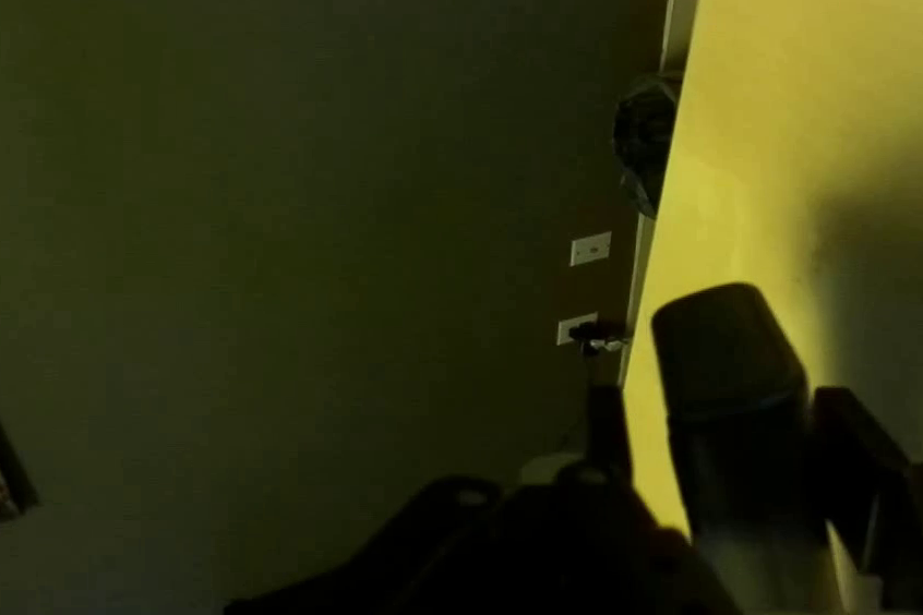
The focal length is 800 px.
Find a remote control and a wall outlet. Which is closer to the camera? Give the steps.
Remote control: at (735, 441), depth ≈ 15.3 cm
Wall outlet: at (577, 330), depth ≈ 203.2 cm
Comparison: 15.3 < 203.2
Answer: remote control
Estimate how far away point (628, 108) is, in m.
1.65
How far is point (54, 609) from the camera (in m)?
1.63
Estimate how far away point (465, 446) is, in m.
2.04
